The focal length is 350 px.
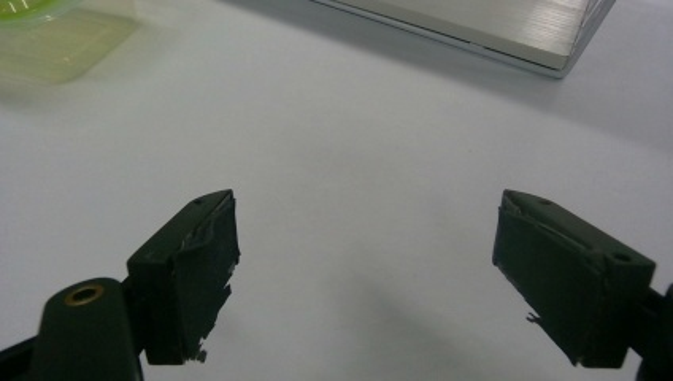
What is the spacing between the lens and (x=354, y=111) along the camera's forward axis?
20.6 centimetres

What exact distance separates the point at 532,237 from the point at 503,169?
114 millimetres

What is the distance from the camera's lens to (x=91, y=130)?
0.196m

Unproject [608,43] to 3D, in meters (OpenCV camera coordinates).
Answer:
(0.196, -0.106, 0.247)

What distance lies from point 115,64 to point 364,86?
0.556ft

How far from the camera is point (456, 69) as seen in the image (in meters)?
0.230

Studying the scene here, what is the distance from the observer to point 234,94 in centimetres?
21.5

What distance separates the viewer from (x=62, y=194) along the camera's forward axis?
0.171 m

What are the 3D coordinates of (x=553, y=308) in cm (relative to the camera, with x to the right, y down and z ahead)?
(4.6, 2.5, 7.3)

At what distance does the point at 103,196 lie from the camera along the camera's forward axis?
17.1 cm

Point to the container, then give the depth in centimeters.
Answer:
(49, 38), 24.8 centimeters

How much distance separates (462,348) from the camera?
130mm

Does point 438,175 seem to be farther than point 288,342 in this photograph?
Yes

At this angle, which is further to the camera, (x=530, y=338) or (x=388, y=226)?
(x=388, y=226)

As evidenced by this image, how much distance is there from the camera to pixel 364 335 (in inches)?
5.24

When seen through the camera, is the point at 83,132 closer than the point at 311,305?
No

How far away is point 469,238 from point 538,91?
0.124m

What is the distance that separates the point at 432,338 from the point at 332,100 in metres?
0.143
